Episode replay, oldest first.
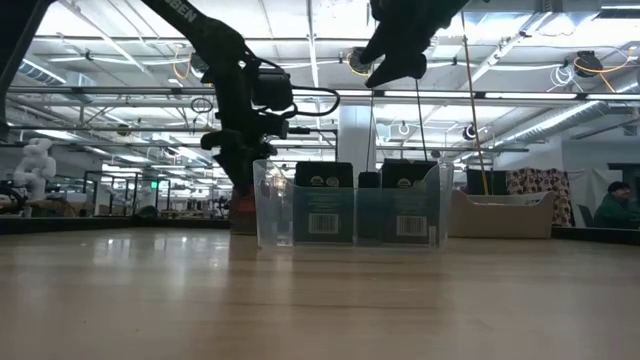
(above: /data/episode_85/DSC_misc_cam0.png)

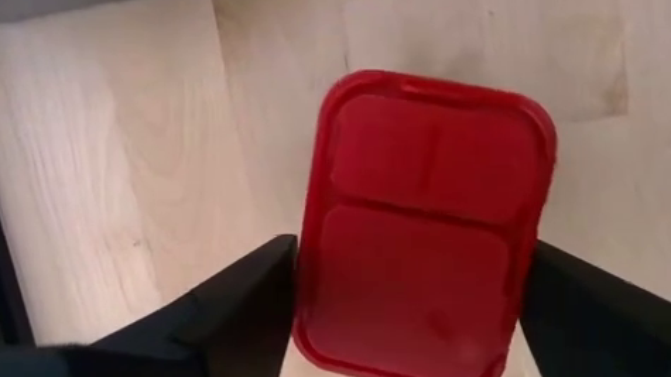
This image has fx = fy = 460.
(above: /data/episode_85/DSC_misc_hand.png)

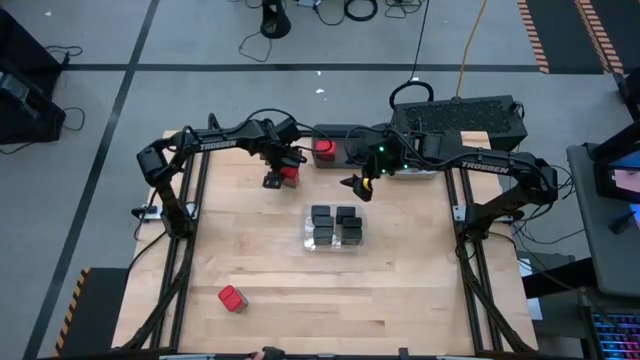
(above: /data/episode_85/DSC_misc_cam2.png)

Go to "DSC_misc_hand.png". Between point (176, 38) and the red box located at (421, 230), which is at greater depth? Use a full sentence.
Depth comparison of point (176, 38) and the red box located at (421, 230): the farther is point (176, 38).
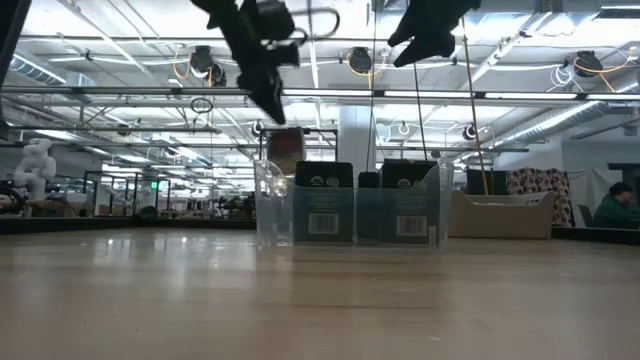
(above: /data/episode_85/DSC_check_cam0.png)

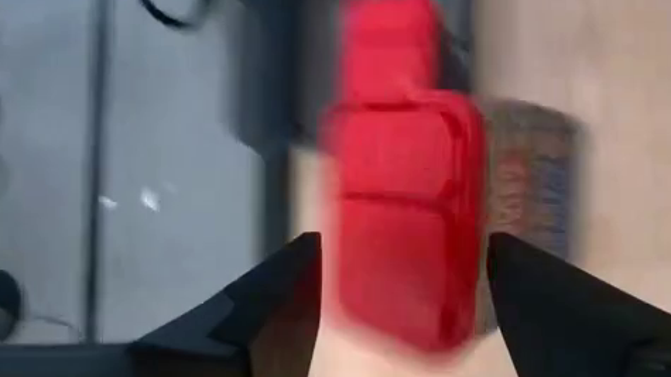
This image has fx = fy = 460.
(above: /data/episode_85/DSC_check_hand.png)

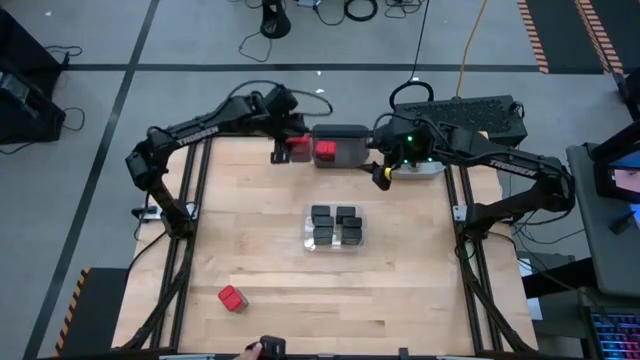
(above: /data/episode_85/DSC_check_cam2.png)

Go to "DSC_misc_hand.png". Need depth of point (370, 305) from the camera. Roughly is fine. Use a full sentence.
The distance between the lens and point (370, 305) is 9 centimeters.
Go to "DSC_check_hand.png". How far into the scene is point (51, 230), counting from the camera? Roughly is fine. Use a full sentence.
From the lens, point (51, 230) is about 161 centimeters away.
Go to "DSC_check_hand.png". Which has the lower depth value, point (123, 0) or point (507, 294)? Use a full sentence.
The nearer to the camera, of point (123, 0) and point (507, 294), is point (507, 294).
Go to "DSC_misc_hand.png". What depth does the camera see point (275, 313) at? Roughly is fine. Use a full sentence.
In camera coordinates, point (275, 313) has a depth of 8 centimeters.
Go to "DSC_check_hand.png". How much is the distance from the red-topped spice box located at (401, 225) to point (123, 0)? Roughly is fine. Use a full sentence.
In the real scene, the red-topped spice box located at (401, 225) and point (123, 0) are separated by 172 centimeters, point to point.
